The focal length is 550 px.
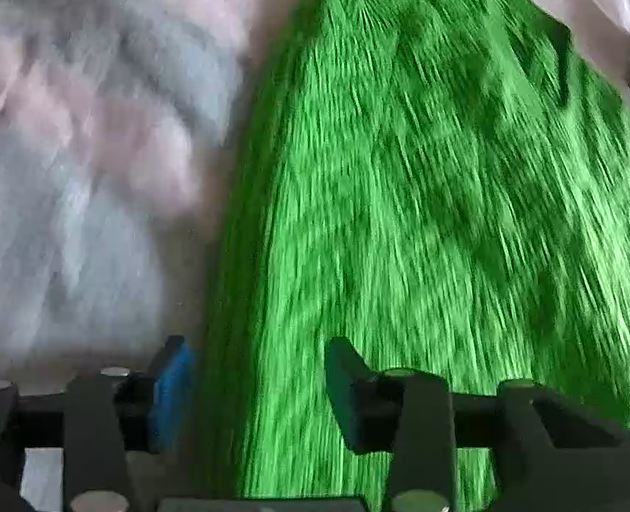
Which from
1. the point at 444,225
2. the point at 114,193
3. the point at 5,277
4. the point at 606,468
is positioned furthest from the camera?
the point at 444,225

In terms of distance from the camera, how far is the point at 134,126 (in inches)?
8.69

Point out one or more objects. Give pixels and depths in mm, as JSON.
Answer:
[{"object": "bright green ribbed knit garment", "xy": [431, 204], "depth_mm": 258}]

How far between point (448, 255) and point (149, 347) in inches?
5.44

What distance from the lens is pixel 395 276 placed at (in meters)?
0.225

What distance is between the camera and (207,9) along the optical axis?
0.871ft

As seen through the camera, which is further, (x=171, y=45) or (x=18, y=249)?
(x=171, y=45)

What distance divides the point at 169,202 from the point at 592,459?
7.42 inches

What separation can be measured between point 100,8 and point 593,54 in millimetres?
527

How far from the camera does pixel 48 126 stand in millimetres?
194

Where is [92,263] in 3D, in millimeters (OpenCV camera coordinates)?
(-81, 4, 191)

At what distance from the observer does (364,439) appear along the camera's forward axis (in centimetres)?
10.7

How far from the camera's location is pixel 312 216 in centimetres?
20.9

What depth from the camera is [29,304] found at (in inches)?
6.70

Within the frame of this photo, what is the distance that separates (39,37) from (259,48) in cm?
11.7

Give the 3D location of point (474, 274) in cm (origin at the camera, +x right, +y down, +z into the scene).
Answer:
(7.6, 0.9, 25.4)

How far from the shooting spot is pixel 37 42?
202 mm

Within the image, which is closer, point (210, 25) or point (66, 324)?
point (66, 324)
